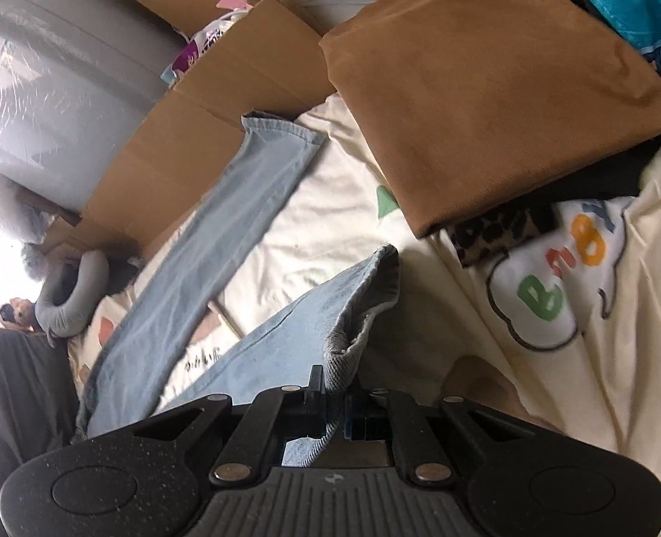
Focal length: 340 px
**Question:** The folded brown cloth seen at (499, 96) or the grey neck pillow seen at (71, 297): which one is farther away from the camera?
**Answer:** The grey neck pillow.

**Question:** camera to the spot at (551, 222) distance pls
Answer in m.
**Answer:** 0.221 m.

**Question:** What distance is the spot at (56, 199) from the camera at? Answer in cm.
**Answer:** 69.0 cm.

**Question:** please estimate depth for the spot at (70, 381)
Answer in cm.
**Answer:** 68.8 cm.

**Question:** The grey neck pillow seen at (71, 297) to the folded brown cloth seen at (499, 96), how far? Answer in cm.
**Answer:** 96.6 cm.

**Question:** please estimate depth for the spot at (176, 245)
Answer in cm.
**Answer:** 62.9 cm.

